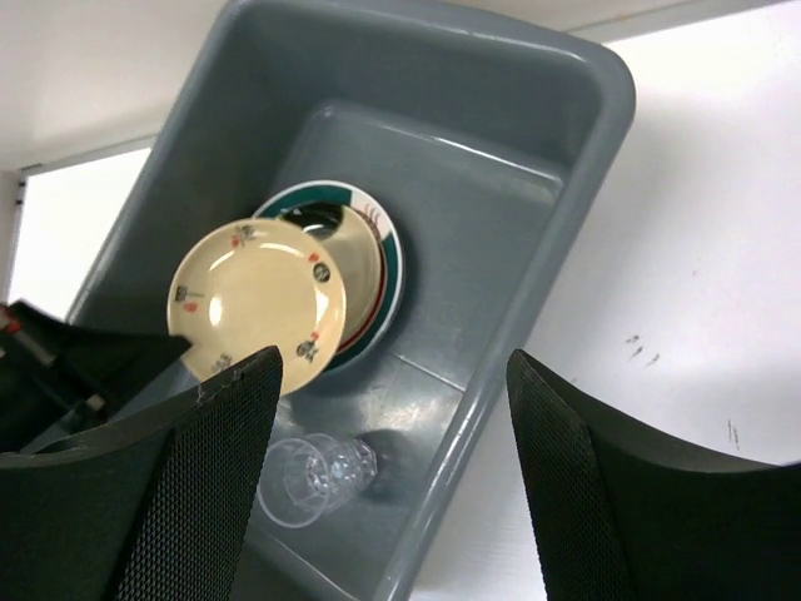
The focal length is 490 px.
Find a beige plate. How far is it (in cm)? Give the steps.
Pixel: (257, 287)
Endpoints: (170, 288), (344, 318)
Apparent span = sqrt((344 - 170)^2 + (318 - 288)^2) = 177 px
Real span ≈ 15.2 cm
Distance from the camera = focal length * real span / apparent span = 490 * 15.2 / 177 = 42.1 cm
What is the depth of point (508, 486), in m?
0.415
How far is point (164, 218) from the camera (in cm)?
45.4
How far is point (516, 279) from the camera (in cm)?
44.7
